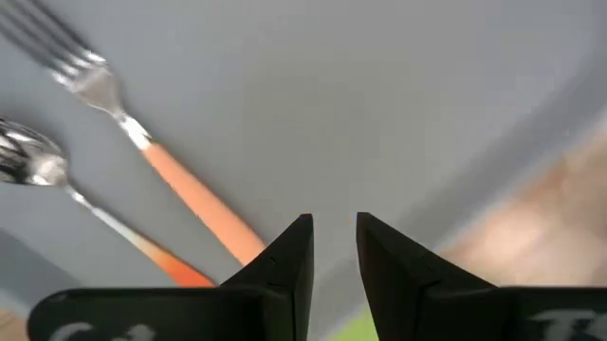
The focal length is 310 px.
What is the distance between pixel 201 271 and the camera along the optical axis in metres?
0.220

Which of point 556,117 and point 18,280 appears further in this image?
point 556,117

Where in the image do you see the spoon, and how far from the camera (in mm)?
(38, 163), 172 mm

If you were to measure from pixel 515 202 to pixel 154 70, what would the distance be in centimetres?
30.1

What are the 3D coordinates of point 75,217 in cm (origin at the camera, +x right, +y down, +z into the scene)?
(-14.6, 2.8, 19.2)

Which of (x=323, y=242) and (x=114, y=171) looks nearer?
(x=114, y=171)

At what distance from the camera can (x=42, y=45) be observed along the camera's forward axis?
0.536 feet

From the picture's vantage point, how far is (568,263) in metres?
0.311

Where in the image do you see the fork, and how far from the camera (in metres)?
(180,180), 0.189 metres

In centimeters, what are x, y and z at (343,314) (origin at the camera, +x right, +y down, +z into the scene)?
(2.8, 10.7, 23.3)

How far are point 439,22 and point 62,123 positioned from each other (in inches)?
9.58

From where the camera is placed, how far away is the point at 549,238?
294 millimetres

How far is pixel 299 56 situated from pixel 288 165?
7.0 centimetres

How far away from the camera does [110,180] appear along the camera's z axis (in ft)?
0.624

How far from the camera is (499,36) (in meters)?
0.219

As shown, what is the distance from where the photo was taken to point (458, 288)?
0.186ft

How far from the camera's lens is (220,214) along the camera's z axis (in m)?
0.200

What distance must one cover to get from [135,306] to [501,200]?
0.258m
